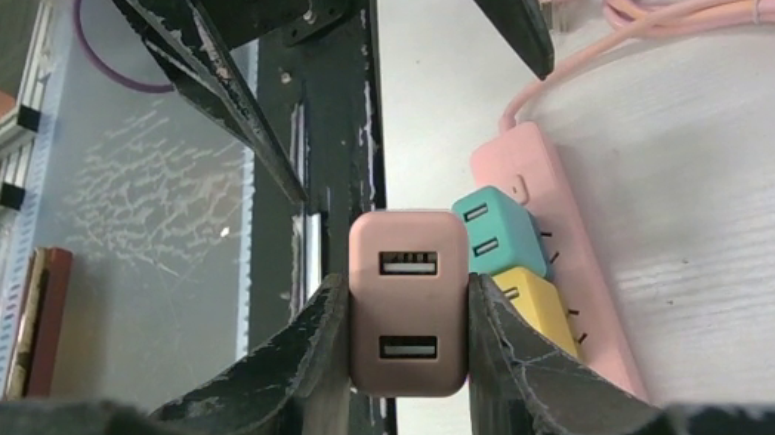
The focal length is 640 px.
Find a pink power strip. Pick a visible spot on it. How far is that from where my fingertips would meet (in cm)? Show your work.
Where the fingertips would meet: at (409, 286), depth ≈ 15.0 cm
Pink power strip: at (518, 166), depth ≈ 33.9 cm
Forward = object depth − fingertip depth = 33.9 − 15.0 = 18.9 cm
Right of the fingertips ≈ 5.5 cm
Down from the fingertips ≈ -4.2 cm
Total distance = √(forward² + right² + down²) = √(18.9² + 5.5² + (-4.2)²) = 20.1 cm
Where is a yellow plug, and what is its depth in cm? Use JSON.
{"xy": [527, 289], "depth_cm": 26.4}
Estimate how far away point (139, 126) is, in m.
0.636
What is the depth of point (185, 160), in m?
0.571
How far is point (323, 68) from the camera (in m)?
0.501
